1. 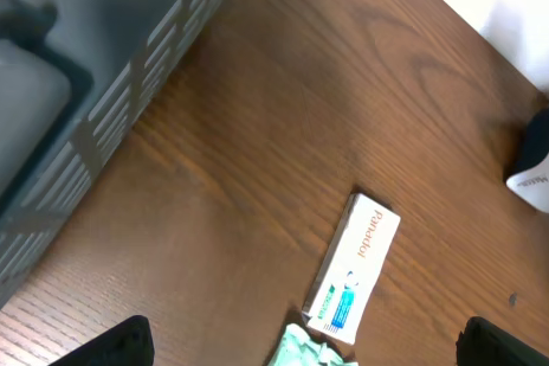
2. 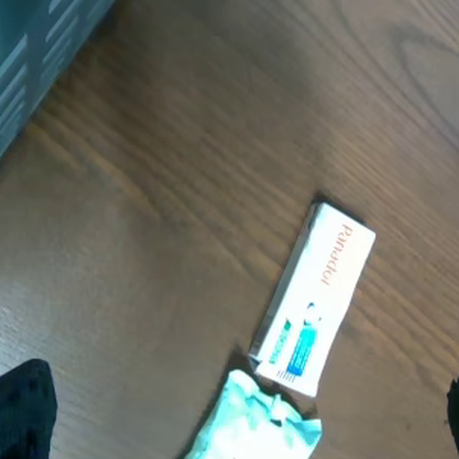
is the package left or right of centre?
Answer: right
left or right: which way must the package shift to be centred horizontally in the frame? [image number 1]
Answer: left
